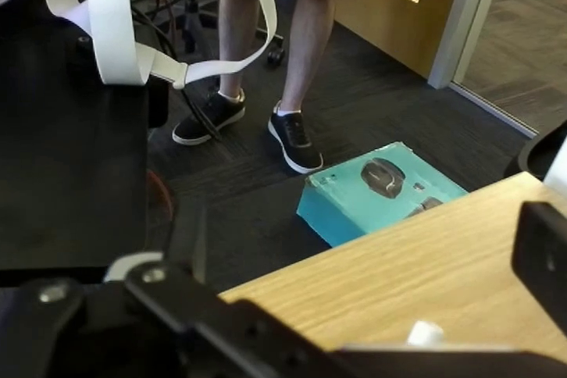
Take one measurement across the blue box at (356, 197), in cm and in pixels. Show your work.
Physical size ≈ 17.7 cm
Opposite edges: (303, 218), (433, 168)
Size in the image = √((433 − 303)² + (218 − 168)²) = 139 px
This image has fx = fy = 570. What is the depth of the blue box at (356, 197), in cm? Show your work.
Distance from the camera = focal length × physical size / size in the image = 570 × 17.7 / 139 = 72.6 cm
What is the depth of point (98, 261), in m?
0.33
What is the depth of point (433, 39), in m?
2.10
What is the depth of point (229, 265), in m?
0.62
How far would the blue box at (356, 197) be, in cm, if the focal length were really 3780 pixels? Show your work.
Distance from the camera = focal length × physical size / size in the image = 3780 × 17.7 / 139 = 481.3 cm
